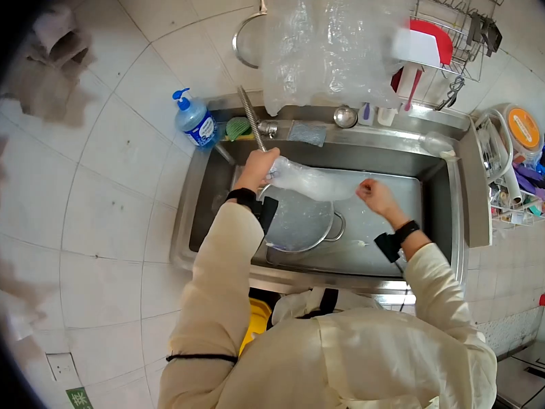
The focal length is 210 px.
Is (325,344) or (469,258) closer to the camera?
(325,344)

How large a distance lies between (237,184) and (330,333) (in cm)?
30.3

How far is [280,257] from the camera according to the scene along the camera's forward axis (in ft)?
2.407

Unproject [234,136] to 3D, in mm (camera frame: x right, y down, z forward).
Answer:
(-132, -229, 677)

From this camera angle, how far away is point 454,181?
0.485m

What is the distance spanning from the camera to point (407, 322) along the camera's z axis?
20.2cm

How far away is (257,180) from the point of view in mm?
415

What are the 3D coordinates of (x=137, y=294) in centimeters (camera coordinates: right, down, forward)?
(-42.7, 27.2, 50.8)

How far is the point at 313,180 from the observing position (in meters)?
0.512

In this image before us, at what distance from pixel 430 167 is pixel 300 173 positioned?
489mm

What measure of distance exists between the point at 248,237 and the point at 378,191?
312 millimetres

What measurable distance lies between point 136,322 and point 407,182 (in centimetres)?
107.4

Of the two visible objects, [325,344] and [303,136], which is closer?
[325,344]

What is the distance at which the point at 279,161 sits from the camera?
474 millimetres

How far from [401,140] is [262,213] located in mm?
526

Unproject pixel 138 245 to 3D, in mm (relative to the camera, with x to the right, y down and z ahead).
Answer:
(-416, 122, 540)

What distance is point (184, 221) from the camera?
2.232 feet

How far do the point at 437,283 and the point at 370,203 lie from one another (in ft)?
0.775

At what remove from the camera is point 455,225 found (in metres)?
0.457

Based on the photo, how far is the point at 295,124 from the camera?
0.666 metres
